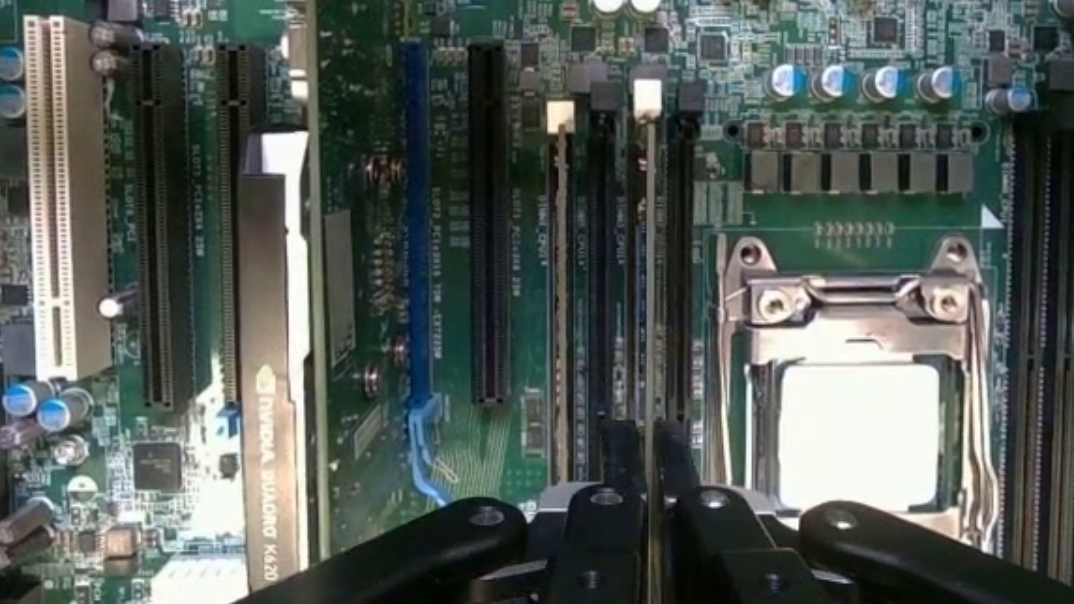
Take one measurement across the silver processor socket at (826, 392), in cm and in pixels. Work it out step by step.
Real size ≈ 7.3 cm
Edge pixels: (716, 394), (986, 391)
Size in pixels = √((986 − 716)² + (394 − 391)²) = 270 px
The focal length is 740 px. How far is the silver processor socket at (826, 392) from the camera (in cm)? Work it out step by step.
Distance = focal length × real size ÷ size in pixels = 740 × 7.3 ÷ 270 = 20.0 cm
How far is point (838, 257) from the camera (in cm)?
19.5
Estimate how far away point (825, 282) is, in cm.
19.2
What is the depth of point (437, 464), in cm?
19.4
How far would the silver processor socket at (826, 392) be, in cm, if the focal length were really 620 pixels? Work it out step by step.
Distance = focal length × real size ÷ size in pixels = 620 × 7.3 ÷ 270 = 16.8 cm
